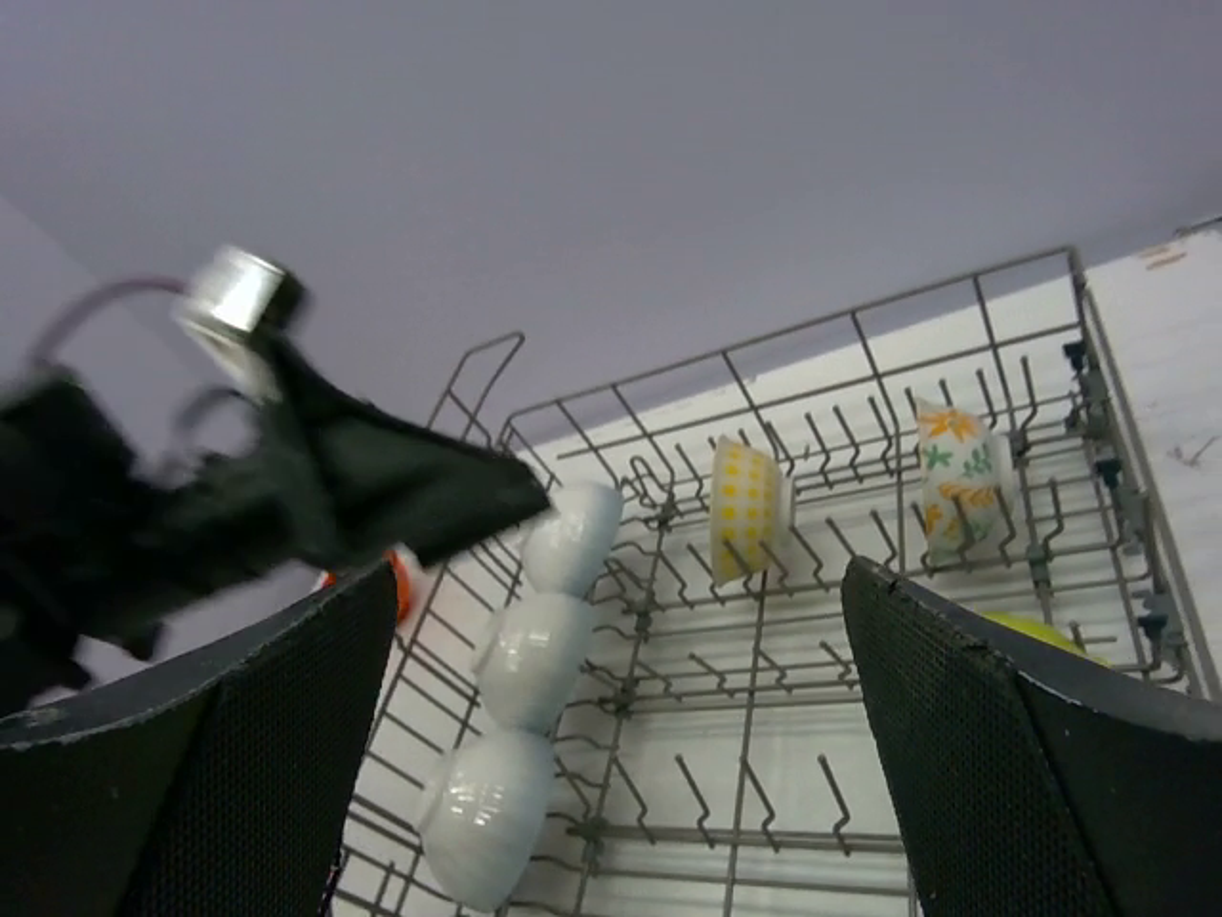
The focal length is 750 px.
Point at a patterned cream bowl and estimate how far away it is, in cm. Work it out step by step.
Pixel: (753, 495)
Opposite edges: (747, 573), (754, 449)
Apparent size = √((754 − 747)² + (573 − 449)²) = 124 px
Real size ≈ 9.5 cm
Distance from the camera = focal length × real size / apparent size = 750 × 9.5 / 124 = 57.5 cm
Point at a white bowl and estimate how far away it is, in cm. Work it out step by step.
Pixel: (489, 788)
Opposite edges: (423, 802), (539, 831)
Apparent size = √((539 − 423)² + (831 − 802)²) = 120 px
Real size ≈ 8.0 cm
Distance from the camera = focal length × real size / apparent size = 750 × 8.0 / 120 = 50.0 cm
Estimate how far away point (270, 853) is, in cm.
9.6
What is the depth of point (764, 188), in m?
0.727
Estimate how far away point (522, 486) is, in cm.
33.5
